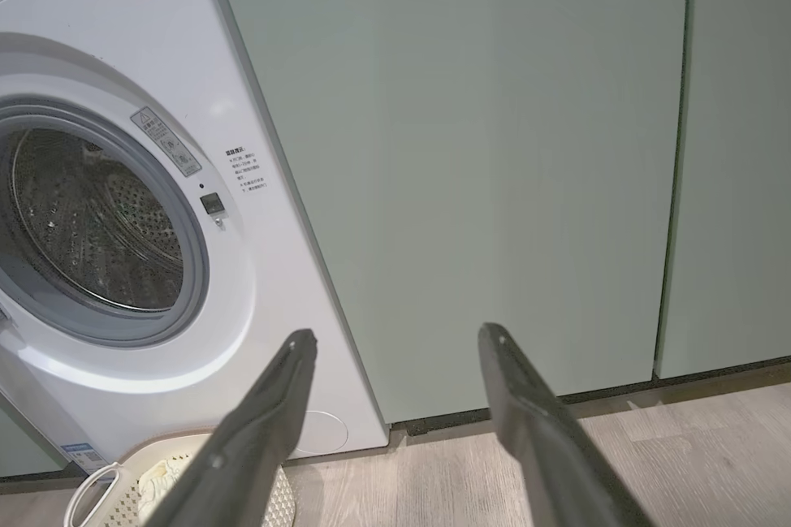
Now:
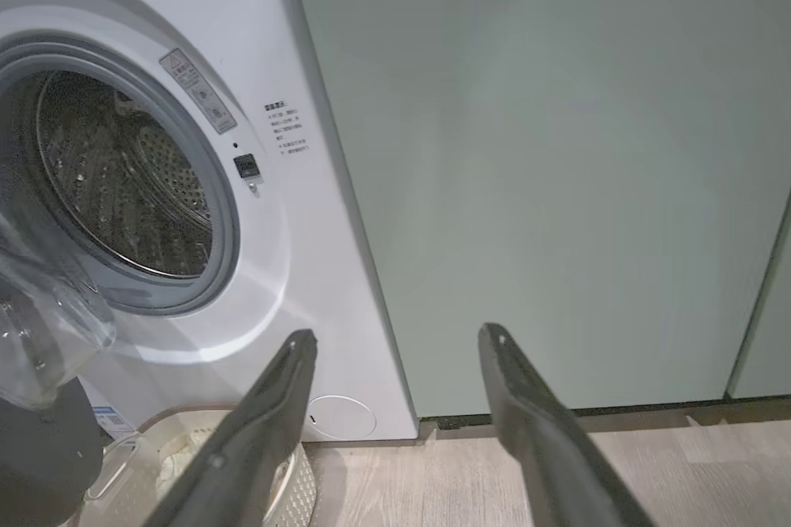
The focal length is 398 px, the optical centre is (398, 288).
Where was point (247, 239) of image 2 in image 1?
[215, 271]
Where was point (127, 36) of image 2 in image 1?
[101, 97]
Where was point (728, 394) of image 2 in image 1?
[656, 374]
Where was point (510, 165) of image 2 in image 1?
[439, 189]
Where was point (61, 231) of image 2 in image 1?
[35, 274]
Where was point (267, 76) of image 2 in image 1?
[226, 127]
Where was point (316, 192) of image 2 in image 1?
[275, 223]
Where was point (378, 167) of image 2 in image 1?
[328, 198]
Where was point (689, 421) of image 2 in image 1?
[630, 405]
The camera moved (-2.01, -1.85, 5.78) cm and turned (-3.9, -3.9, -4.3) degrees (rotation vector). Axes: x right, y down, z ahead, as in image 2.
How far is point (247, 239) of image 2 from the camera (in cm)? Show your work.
In image 1: (215, 271)
Lens distortion: small
Corrected for the turn = (215, 271) rotated by (3.9, 3.9, 4.3) degrees = (249, 232)
Disparity in y = 232 - 239 = -7 px, too small to triangulate
Estimated depth: about 46.4 cm
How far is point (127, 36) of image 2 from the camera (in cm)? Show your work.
In image 1: (101, 97)
Lens distortion: too large to triangulate
Estimated depth: about 34.7 cm
